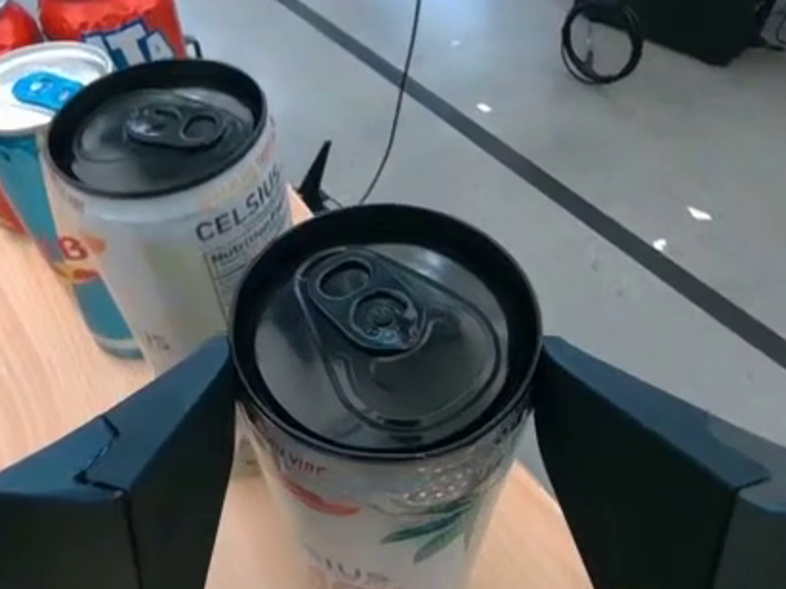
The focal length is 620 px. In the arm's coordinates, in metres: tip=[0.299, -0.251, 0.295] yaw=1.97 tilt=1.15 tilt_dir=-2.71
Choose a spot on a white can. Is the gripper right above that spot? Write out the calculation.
White can: at (386, 317)
Going straight down, the gripper lands at: (390, 360)
Gap right in the image ≈ -0.001 m
Gap up in the image ≈ 0.005 m
Image right, in the arm's axes = (cos(yaw), sin(yaw)) = (cos(1.97), sin(1.97)) = (-0.389, 0.921)
Image up, in the arm's axes = (-sin(yaw), cos(yaw)) = (-0.921, -0.389)
Move = gap right × image right + gap up × image up = -0.001 × (-0.389, 0.921) + 0.005 × (-0.921, -0.389) = (-0.004, -0.003) m
New position = tip + move = (0.299, -0.251) + (-0.004, -0.003) = (0.295, -0.254) m
Length of the move = √((-0.004)² + (-0.003)²) = 0.005 m
Lined up (within 0.02 m)? 0.005 < 0.02, so yes
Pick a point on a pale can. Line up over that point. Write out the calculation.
Pale can: at (157, 178)
Going straight down, the gripper lands at: (390, 360)
Gap right in the image ≈ -0.052 m
Gap up in the image ≈ 0.050 m
Image right, in the arm's axes = (cos(yaw), sin(yaw)) = (cos(1.97), sin(1.97)) = (-0.389, 0.921)
Image up, in the arm's axes = (-sin(yaw), cos(yaw)) = (-0.921, -0.389)
Move = gap right × image right + gap up × image up = -0.052 × (-0.389, 0.921) + 0.050 × (-0.921, -0.389) = (-0.026, -0.067) m
New position = tip + move = (0.299, -0.251) + (-0.026, -0.067) = (0.273, -0.318) m
Length of the move = √((-0.026)² + (-0.067)²) = 0.072 m
Lined up before the move (within 0.02 m)? 0.072 ≥ 0.02, so no
